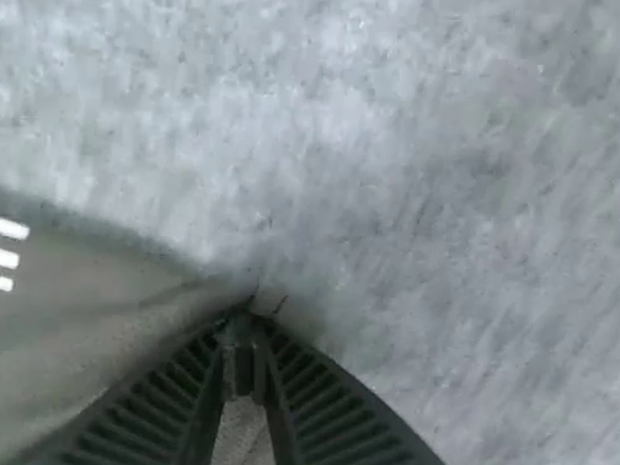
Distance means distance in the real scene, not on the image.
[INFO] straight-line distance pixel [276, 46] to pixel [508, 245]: 0.068 meters.
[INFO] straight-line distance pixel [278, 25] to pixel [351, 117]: 0.024 meters.
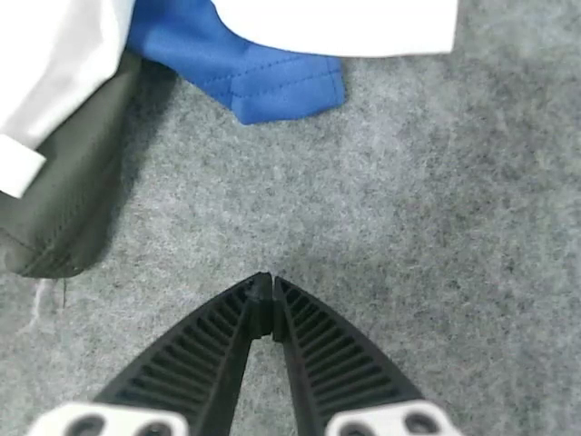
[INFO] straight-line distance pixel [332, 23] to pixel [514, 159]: 0.077 meters.
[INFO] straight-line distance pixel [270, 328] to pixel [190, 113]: 0.078 meters.
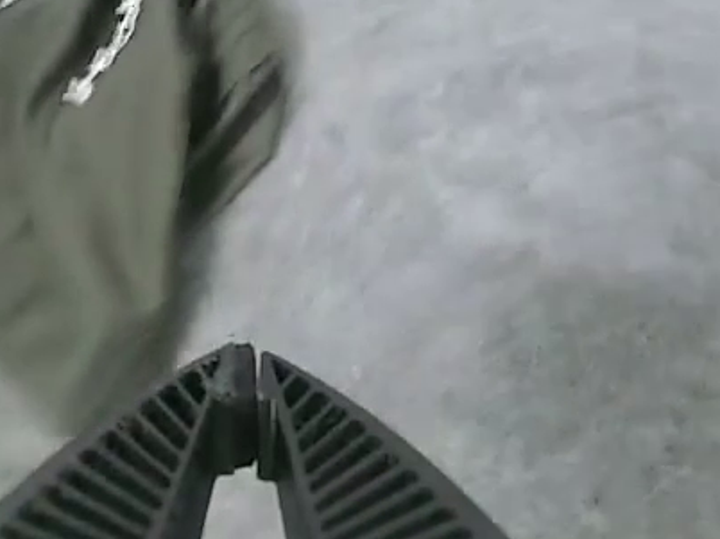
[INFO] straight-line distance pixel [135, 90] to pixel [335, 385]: 0.123 meters.
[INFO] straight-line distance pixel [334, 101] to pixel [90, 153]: 0.089 meters.
